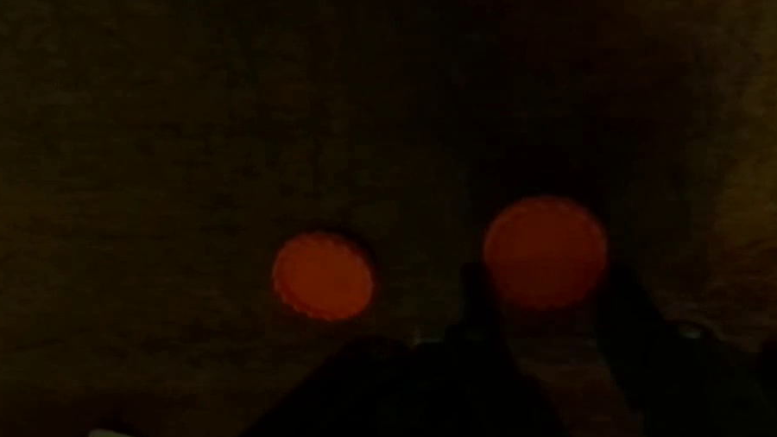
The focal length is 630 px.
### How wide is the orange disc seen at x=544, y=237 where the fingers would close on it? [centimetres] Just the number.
3

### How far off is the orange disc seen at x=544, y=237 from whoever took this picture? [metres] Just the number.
0.16

